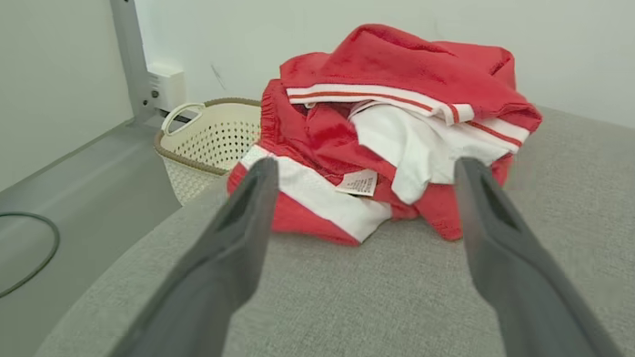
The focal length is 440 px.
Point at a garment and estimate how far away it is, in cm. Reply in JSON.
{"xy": [399, 104], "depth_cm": 29.9}
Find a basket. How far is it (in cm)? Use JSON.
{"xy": [234, 119], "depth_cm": 88.7}
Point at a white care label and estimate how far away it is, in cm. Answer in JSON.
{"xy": [358, 183], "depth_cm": 29.2}
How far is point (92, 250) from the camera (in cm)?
71.3
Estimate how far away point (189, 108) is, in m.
0.965
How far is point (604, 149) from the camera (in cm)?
38.7
